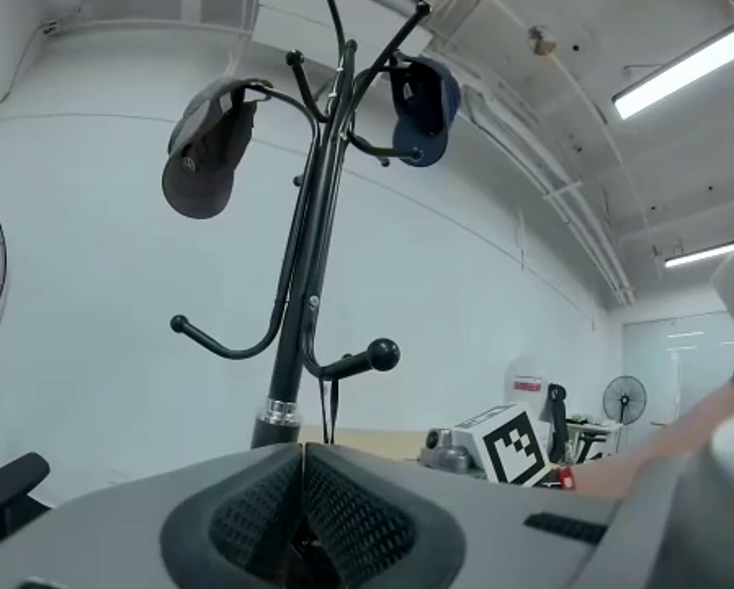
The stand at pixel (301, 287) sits 26 centimeters from the camera.
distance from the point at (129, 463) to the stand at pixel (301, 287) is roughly 118 centimeters
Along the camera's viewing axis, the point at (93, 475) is 47 centimeters out.
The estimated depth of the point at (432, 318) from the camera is 158 centimeters.
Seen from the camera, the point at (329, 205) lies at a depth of 31 centimeters.
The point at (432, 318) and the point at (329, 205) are 138 centimeters apart.
